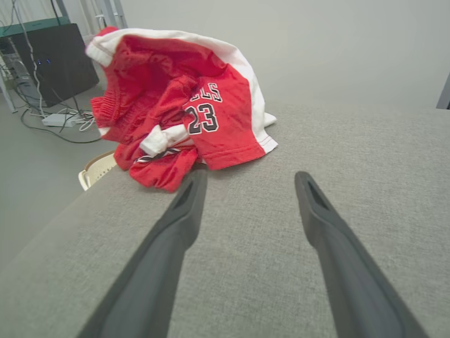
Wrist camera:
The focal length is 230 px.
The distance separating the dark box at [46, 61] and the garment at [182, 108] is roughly 149.1 centimetres.
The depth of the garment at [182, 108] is 24.5 centimetres.
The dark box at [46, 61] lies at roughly 118.3 centimetres from the camera.
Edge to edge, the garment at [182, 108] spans 18.9 centimetres.
